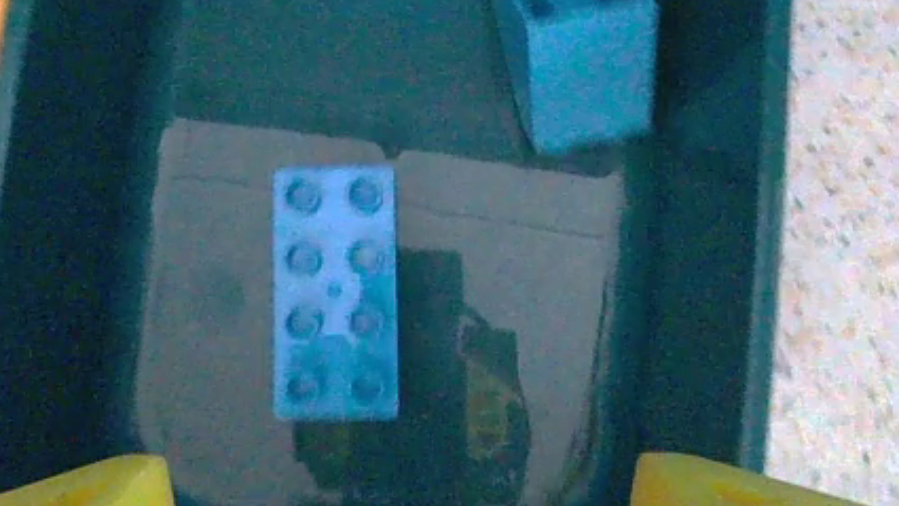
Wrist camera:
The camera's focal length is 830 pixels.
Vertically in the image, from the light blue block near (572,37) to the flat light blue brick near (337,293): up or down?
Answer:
down
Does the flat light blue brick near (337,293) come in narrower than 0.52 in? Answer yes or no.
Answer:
No
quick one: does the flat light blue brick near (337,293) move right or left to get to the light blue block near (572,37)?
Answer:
right
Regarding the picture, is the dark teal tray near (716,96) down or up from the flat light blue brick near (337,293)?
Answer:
up
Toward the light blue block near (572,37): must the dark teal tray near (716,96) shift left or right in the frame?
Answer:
left
